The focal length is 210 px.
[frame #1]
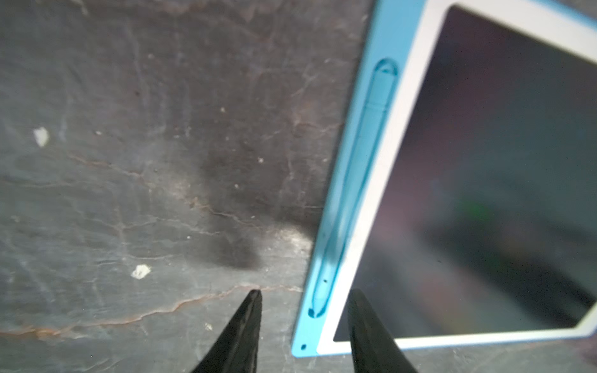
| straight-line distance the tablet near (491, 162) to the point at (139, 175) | 6.0 inches |
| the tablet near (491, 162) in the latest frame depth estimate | 3.9 inches |
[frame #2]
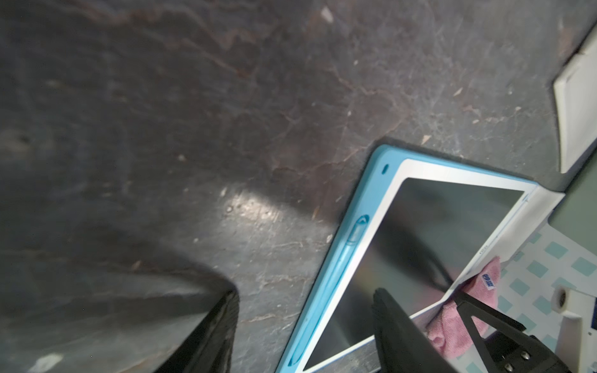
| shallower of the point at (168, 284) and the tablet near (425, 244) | the point at (168, 284) |
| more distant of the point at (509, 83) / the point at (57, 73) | the point at (509, 83) |
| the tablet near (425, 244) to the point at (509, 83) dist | 3.7 inches |
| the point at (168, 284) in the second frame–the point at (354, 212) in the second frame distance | 2.9 inches |
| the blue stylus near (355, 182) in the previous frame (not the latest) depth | 3.7 inches |
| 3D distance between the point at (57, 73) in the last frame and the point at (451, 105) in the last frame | 4.8 inches |
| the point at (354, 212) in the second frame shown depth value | 3.6 inches |
